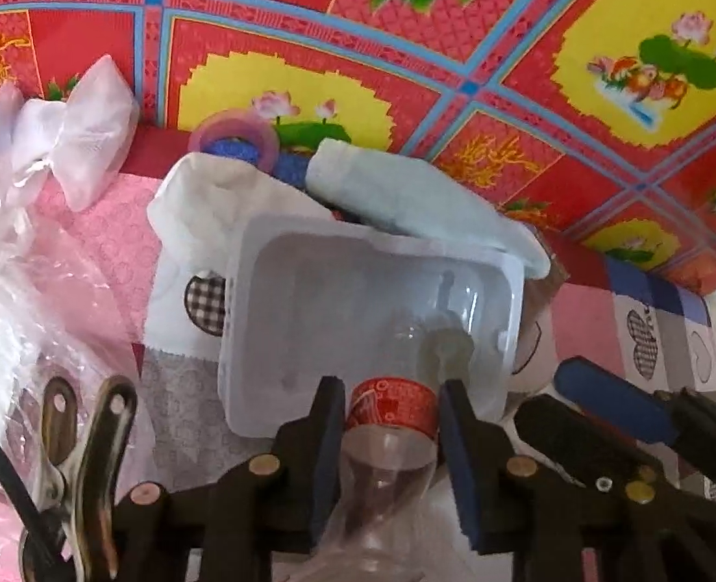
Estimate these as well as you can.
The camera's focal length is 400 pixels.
how far is it the surface at (452, 136) to the surface at (583, 75)
I need it in cm.
7.7 cm
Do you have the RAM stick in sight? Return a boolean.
false
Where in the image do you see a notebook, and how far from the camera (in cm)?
notebook not visible
Give a pixel on the white tray, and its distance along the optical axis in cm.
(372, 312), 16.0 cm
